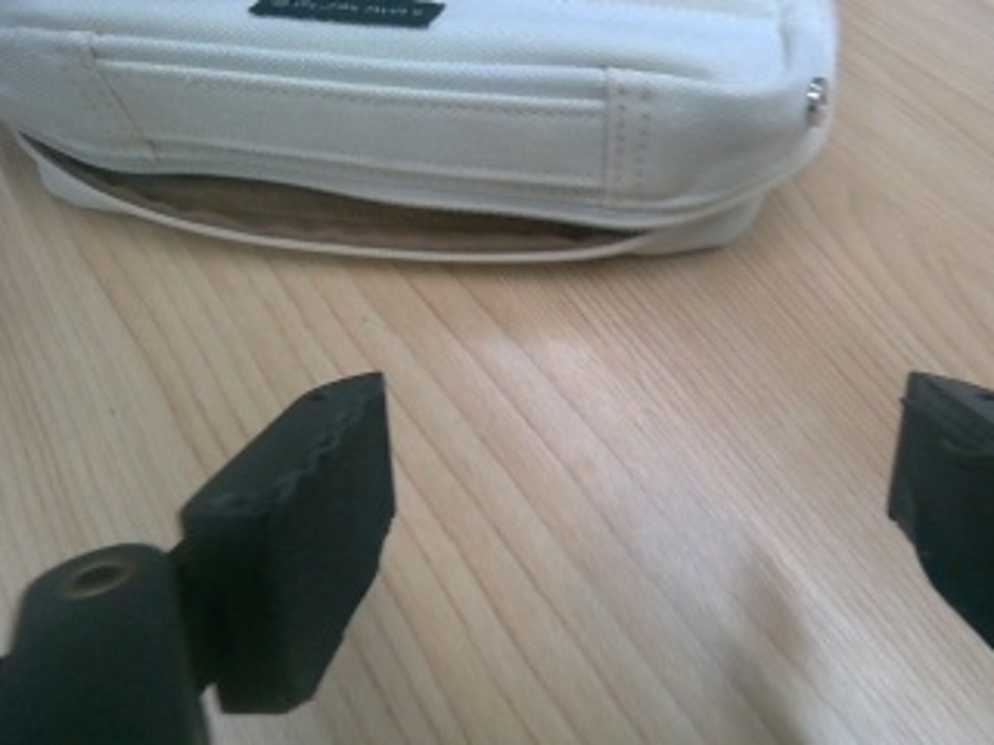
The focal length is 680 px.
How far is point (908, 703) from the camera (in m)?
0.125
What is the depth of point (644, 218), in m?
0.159
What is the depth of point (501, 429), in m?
0.154
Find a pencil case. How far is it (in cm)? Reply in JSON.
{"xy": [461, 131], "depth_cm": 14.5}
